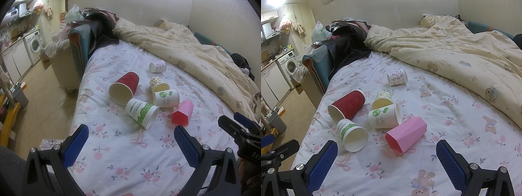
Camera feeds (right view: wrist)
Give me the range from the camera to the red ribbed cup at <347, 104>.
About 14.2 in.
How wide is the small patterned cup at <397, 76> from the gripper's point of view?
About 3.1 in.
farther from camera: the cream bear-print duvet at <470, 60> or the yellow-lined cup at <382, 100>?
The cream bear-print duvet.
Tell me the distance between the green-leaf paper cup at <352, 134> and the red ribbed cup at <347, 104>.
About 4.5 in.
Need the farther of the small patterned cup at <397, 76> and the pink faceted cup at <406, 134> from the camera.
The small patterned cup.
